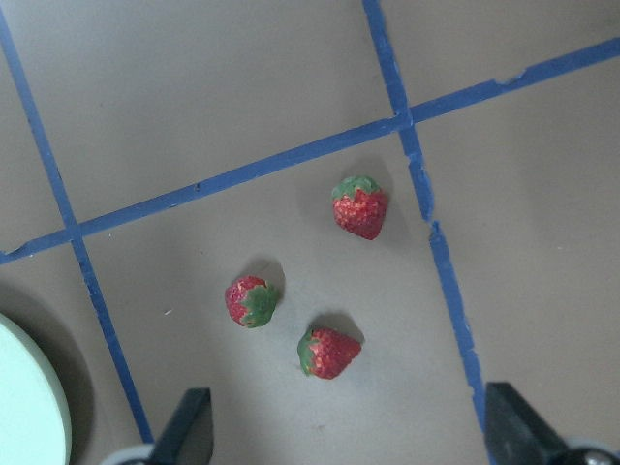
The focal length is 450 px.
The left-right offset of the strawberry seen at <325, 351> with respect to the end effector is 5 mm left.
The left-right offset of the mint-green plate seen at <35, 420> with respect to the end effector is 223 mm left.
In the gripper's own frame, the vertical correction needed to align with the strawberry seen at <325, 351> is 25 mm down.
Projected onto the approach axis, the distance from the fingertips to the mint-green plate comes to 167 mm.
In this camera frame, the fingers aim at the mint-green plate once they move down.
